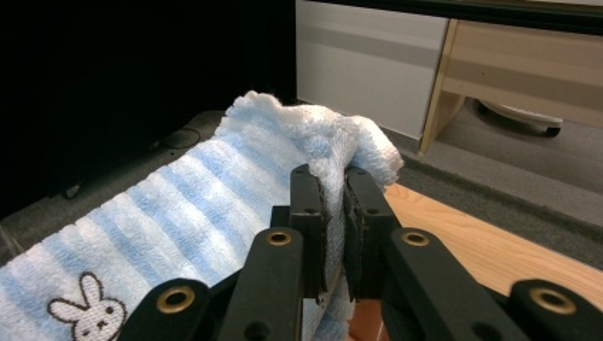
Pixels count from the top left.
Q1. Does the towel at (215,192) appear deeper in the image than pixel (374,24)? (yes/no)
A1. No.

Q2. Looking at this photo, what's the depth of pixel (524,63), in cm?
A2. Approx. 103.8 cm.

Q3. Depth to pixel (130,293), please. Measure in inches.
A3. Approx. 4.3 in.

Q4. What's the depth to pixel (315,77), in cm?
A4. Approx. 156.0 cm.

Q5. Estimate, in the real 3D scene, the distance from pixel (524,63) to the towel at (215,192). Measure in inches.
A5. Approx. 49.2 in.

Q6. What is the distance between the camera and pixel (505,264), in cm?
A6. Approx. 33.6 cm.

